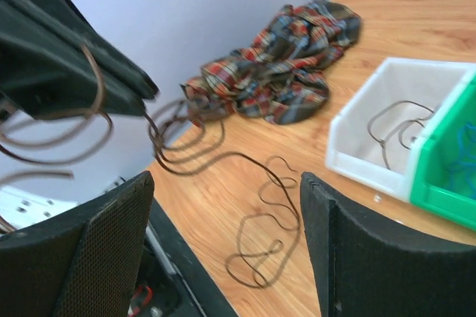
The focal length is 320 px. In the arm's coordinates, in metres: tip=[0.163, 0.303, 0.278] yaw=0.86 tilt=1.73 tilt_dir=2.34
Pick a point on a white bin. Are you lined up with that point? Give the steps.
White bin: at (360, 137)
Spot straight below the gripper: below the image
Gap right in the image ≈ 0.078 m
Gap up in the image ≈ 0.254 m
Image right, in the arm's axes = (cos(yaw), sin(yaw)) = (cos(0.86), sin(0.86)) = (0.652, 0.758)
Image up, in the arm's axes = (-sin(yaw), cos(yaw)) = (-0.758, 0.652)
Move = gap right × image right + gap up × image up = 0.078 × (0.652, 0.758) + 0.254 × (-0.758, 0.652) = (-0.142, 0.225) m
Target = tip + move = (0.163, 0.303) + (-0.142, 0.225) = (0.021, 0.528) m
Distance to move = √((-0.142)² + 0.225²) = 0.266 m
Lined up (within 0.02 m)? 0.266 ≥ 0.02, so no
